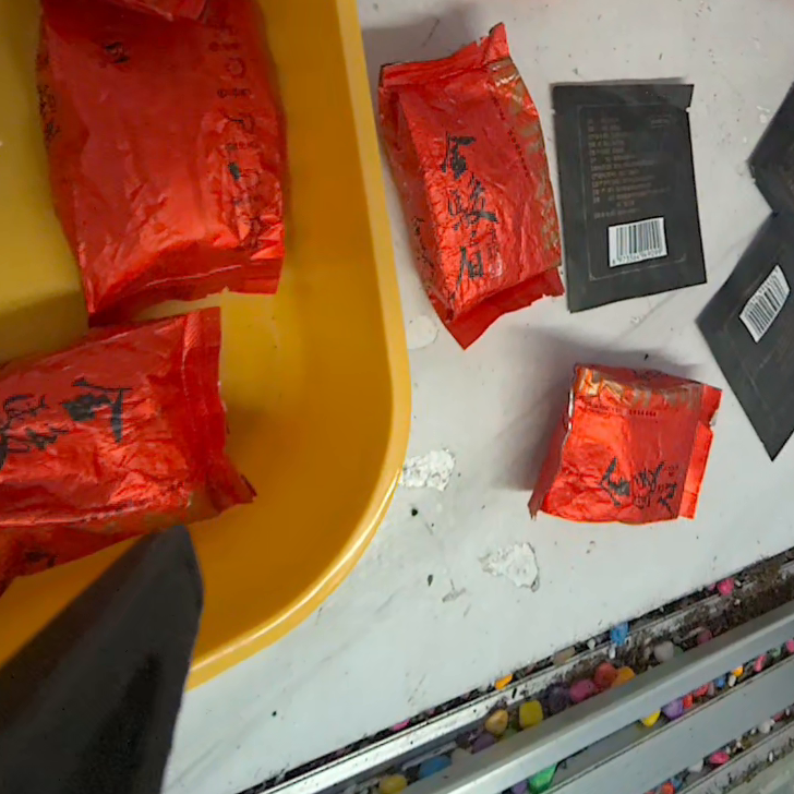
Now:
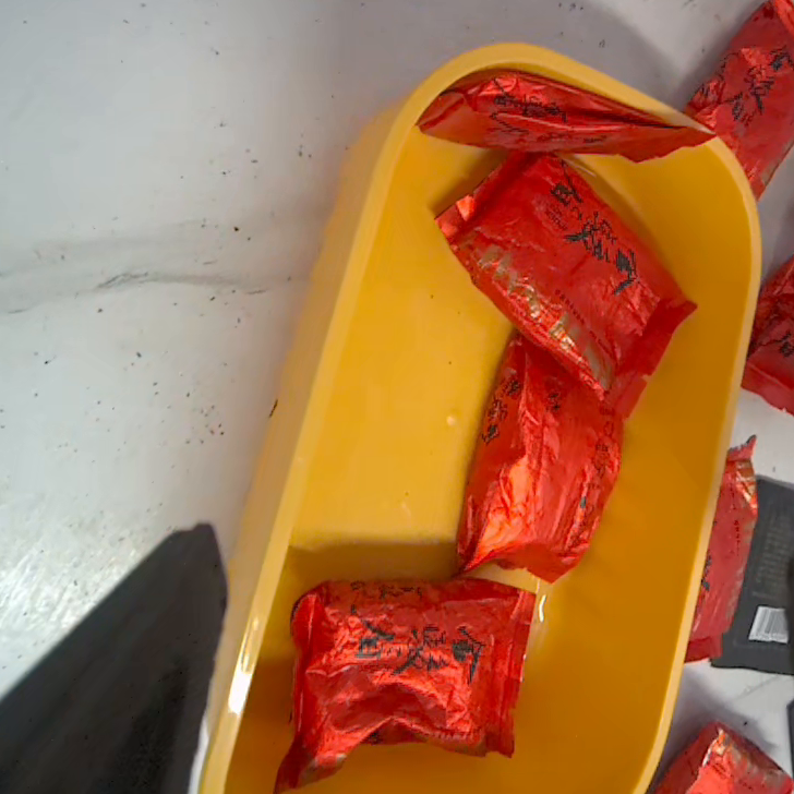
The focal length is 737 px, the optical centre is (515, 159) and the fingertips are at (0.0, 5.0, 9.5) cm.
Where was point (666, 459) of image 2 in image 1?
[313, 63]
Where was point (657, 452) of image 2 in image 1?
[303, 63]
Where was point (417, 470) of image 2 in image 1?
out of view
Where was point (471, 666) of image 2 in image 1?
[113, 420]
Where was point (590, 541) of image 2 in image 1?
[282, 217]
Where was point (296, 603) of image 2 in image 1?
out of view
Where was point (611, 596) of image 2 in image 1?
[328, 268]
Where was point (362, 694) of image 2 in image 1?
out of view
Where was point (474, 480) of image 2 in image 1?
[62, 202]
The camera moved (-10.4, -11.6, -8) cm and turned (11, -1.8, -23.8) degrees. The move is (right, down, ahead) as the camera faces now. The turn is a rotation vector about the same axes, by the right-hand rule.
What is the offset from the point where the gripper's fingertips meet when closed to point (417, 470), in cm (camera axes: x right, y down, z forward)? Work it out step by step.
Same point in image 1: out of view, so can't triangulate
Depth by eye ≈ 27.8 cm
Right of the camera ≈ -3.7 cm
Down from the camera ≈ 11.0 cm
Offset = (right, down, depth) - fingertips = (-3.7, 11.0, 27.8) - (0.0, 5.0, 9.5) = (-3.7, 6.0, 18.3) cm
Between the fingers? no
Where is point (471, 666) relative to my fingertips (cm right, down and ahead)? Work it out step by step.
Same point in image 1: (113, 420)
Lens distortion: small
Corrected for the turn = (113, 420) rotated by (-11, 1.8, 23.8) degrees = (13, 384)
Parallax in x = 13 - 471 = -458 px
Pixels from centre = 13 - 515 = -502 px
Depth = (focal length × move right - pixels from centre × move ahead) / parallax = (737 × (-10.4) - (-502) × (-8)) / (-458) = (-7664.8 - 4016) / (-458) = -11680.8 / (-458) = 25.5 cm
Right of the camera ≈ -1.5 cm
Down from the camera ≈ 16.5 cm
Offset = (right, down, depth) - fingertips = (-1.5, 16.5, 25.5) - (0.0, 5.0, 9.5) = (-1.5, 11.5, 16.0) cm
Between the fingers? no
